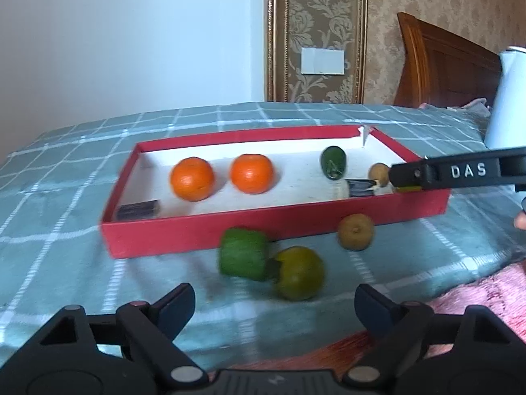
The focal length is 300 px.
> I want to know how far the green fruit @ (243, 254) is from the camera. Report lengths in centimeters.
18.5 cm
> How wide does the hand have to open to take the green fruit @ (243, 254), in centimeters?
3.1 cm
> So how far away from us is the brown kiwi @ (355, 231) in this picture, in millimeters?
214 mm
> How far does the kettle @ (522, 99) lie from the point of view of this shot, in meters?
0.383 m
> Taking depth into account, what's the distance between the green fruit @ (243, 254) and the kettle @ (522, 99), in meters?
0.566 m
